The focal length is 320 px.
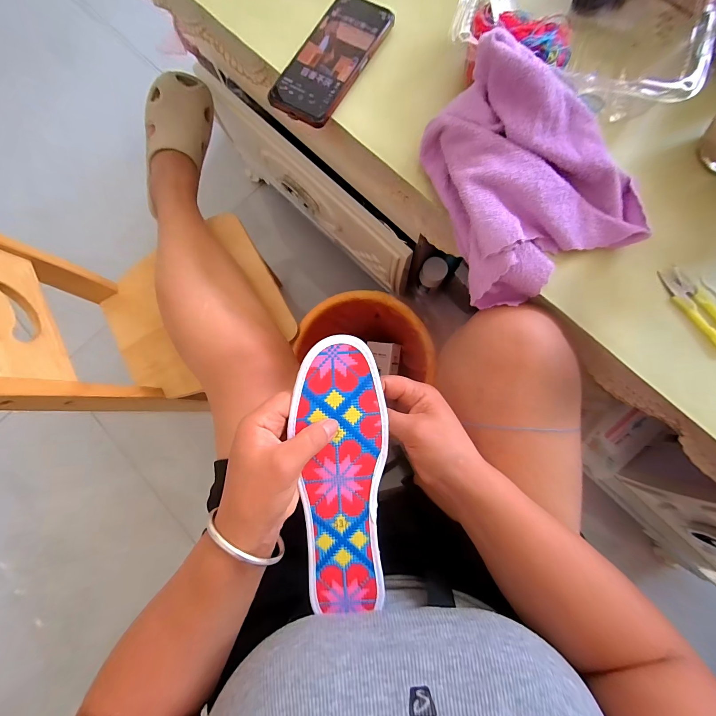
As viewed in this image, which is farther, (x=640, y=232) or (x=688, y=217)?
(x=688, y=217)

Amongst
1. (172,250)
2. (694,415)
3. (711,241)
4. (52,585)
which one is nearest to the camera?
(694,415)

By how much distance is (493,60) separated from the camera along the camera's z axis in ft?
0.91

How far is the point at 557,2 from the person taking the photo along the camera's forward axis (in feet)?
1.23

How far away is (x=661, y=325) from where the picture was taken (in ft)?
0.99

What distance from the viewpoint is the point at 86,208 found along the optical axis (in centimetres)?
176.2

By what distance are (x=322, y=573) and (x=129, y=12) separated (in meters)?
2.40

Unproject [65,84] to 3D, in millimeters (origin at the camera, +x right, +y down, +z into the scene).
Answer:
(-1406, -1314, 1540)

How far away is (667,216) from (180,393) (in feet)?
2.30

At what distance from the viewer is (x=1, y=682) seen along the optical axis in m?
1.05

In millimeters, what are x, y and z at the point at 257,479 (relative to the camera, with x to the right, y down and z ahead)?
(-72, 87, 230)

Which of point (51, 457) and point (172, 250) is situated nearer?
point (172, 250)

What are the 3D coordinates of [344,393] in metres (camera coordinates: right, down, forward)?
(-0.011, 0.030, 0.275)

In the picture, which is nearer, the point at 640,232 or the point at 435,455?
the point at 435,455

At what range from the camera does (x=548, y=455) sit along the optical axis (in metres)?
0.31

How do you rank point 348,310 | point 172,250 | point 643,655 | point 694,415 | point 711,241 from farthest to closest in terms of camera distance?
point 348,310 > point 172,250 > point 711,241 > point 694,415 > point 643,655

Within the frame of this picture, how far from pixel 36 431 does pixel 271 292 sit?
1.25 metres

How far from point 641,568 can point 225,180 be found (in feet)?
4.61

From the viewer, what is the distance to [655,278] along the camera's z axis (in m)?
0.32

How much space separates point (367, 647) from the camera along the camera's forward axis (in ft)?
0.73

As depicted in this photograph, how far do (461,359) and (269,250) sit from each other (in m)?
0.92

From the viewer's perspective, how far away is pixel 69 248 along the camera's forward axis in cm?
174.6

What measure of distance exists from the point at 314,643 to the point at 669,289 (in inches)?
17.11
